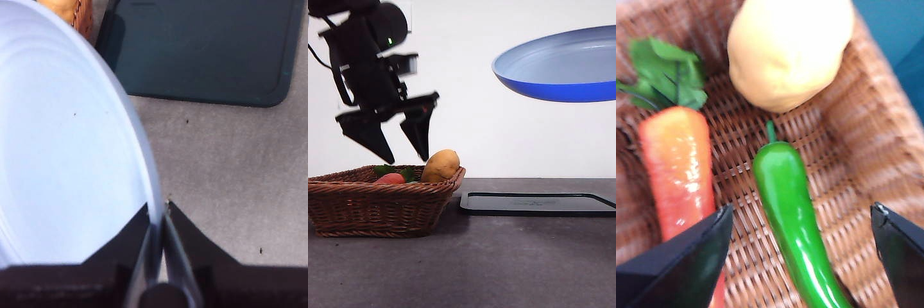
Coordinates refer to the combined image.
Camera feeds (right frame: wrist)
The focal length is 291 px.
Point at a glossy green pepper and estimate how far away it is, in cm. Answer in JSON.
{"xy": [789, 218], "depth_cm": 17.5}
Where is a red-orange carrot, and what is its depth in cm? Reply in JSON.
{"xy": [677, 160], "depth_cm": 17.2}
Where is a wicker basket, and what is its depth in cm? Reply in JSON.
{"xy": [875, 141], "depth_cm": 18.9}
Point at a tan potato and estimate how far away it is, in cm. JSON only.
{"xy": [784, 48], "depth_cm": 15.5}
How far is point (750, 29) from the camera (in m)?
0.16
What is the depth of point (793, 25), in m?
0.15
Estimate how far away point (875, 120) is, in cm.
18.4
